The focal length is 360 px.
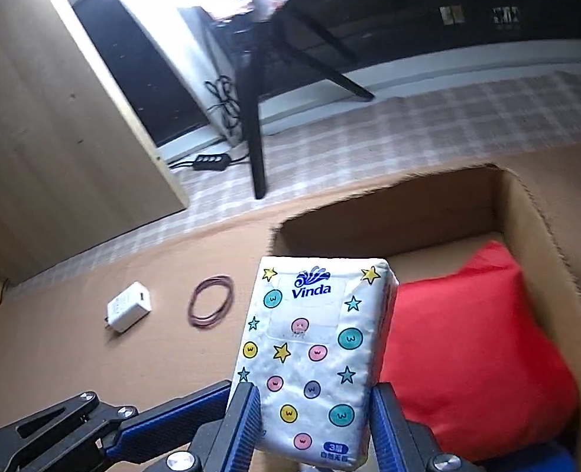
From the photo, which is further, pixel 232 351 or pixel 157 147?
pixel 157 147

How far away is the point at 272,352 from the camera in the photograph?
0.125 m

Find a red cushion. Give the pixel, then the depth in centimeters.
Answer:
(470, 355), 15.9 centimeters

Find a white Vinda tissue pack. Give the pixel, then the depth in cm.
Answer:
(314, 355), 11.7 cm

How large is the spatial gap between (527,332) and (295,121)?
39.1 centimetres

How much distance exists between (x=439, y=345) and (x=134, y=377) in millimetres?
288

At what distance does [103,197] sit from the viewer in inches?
18.06

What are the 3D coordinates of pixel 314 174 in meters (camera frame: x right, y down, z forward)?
(0.024, -0.066, 0.385)

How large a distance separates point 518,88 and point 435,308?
1.101ft

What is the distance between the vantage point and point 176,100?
50.5 centimetres

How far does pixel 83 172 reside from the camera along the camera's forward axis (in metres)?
0.435

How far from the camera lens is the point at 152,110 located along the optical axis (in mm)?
521

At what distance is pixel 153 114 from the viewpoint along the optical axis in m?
0.527

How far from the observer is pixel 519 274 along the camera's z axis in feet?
0.566

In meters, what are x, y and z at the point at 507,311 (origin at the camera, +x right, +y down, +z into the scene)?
(0.111, 0.035, 0.161)

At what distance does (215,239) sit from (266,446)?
292 millimetres

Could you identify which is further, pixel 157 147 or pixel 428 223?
pixel 157 147

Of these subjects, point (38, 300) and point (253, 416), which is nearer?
point (253, 416)

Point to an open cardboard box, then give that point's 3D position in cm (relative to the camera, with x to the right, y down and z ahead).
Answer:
(560, 270), at (14.2, 1.2, 15.5)

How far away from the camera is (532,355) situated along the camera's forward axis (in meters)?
0.146
